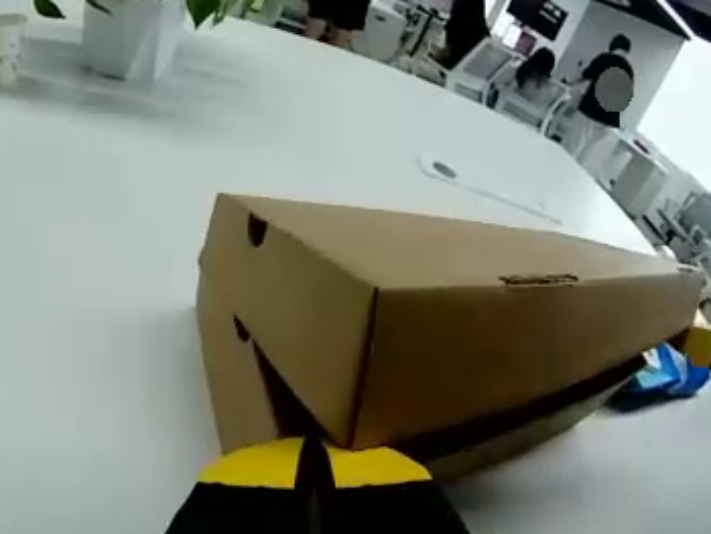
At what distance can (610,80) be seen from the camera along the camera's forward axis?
2.993 m

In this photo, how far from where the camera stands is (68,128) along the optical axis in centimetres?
34.3

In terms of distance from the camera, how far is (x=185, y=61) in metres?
0.575

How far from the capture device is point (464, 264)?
0.387ft

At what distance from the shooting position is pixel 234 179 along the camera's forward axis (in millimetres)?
387

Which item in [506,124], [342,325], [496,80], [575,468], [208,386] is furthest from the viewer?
[496,80]

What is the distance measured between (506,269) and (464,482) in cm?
18.4

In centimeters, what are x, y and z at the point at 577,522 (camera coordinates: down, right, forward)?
(19.1, 17.0, 24.7)

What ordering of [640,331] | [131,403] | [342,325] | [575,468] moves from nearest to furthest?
[342,325], [640,331], [131,403], [575,468]

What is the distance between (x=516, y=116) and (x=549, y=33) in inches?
44.37

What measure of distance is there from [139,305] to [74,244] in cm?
7.3

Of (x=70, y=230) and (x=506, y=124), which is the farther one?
(x=506, y=124)

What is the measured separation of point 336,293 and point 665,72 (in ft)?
21.397

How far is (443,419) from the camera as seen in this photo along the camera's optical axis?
0.357ft

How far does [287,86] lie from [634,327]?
61.7 centimetres

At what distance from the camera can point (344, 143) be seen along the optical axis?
0.549m

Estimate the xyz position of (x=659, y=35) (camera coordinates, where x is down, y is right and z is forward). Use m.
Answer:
(-3.190, 4.440, 4.302)

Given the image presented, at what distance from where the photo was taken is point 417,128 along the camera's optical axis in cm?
71.5

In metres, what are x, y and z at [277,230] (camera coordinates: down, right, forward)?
(-0.011, -0.024, 0.129)

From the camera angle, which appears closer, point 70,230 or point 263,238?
point 263,238

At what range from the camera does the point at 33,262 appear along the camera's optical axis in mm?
228

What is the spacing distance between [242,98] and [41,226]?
360mm

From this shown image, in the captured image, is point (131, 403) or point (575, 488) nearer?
point (131, 403)
